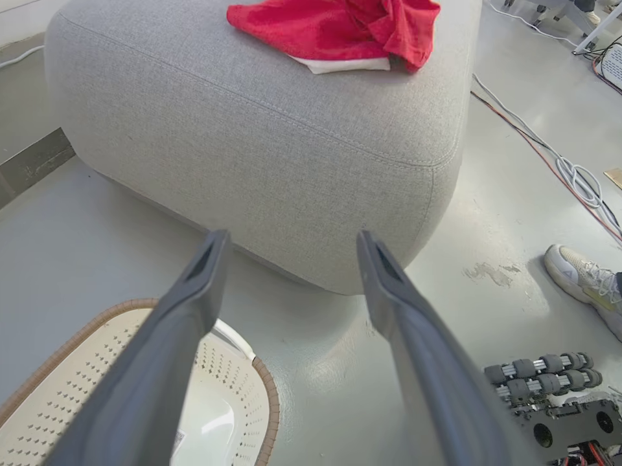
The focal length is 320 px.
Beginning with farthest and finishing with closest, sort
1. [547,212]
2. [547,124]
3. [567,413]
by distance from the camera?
1. [547,124]
2. [547,212]
3. [567,413]

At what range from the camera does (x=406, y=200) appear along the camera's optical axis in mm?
331

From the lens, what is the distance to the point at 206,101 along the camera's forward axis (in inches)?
12.38

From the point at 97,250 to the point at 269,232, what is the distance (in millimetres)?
327

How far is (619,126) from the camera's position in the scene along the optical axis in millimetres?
1431

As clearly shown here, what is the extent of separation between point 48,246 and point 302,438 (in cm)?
50.0

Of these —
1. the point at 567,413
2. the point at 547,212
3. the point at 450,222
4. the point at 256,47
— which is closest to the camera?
the point at 256,47

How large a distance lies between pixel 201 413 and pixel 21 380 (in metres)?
0.243

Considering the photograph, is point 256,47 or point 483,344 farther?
point 483,344

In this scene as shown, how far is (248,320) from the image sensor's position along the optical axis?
20.29 inches

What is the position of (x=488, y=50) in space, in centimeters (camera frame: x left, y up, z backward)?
(-86.8, 89.2, -155.4)

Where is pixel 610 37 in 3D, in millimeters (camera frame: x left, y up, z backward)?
(-1941, 1265, -2040)

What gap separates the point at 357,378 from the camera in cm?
51.7

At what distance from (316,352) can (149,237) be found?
1.147ft

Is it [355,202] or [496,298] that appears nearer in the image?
[355,202]

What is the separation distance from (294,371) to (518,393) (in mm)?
288

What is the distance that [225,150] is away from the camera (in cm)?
33.3

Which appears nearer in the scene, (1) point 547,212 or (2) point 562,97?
(1) point 547,212

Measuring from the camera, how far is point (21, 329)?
40.5cm

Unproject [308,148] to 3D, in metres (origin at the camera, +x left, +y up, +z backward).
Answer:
(0.003, 0.085, -0.315)

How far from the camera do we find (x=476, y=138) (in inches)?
40.22

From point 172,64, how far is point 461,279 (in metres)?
0.644

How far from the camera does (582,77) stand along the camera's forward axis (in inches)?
67.59
